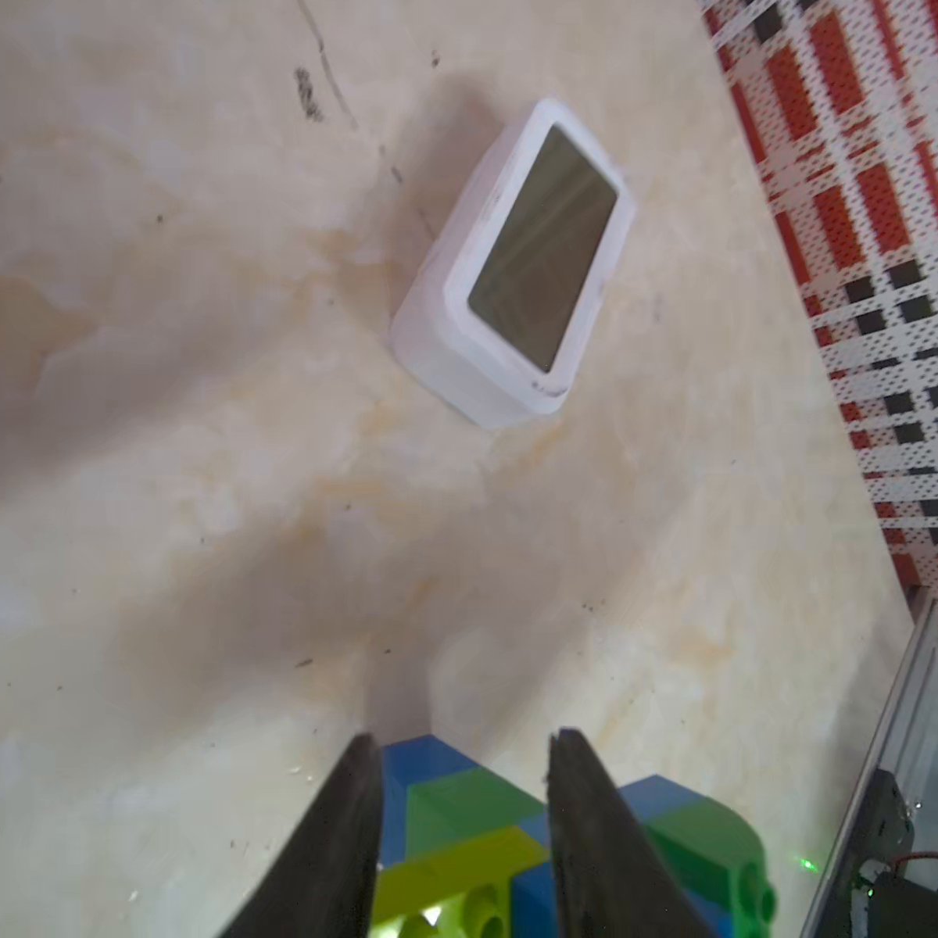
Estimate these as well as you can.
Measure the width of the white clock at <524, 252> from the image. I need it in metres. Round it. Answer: 0.08 m wide.
